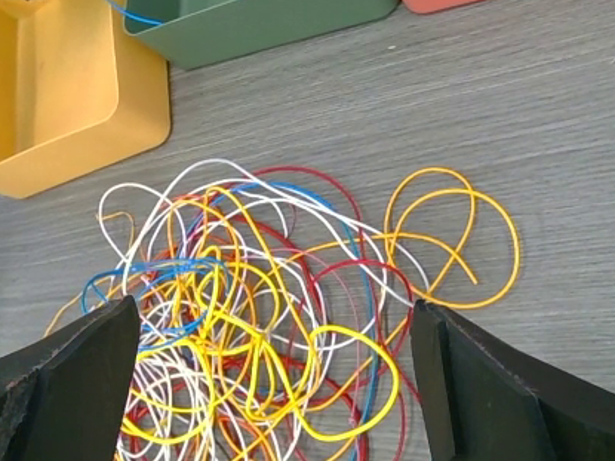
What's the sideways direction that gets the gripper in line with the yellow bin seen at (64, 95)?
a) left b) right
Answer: a
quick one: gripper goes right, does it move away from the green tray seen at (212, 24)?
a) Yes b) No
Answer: a
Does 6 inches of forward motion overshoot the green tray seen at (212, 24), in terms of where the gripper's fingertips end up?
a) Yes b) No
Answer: b
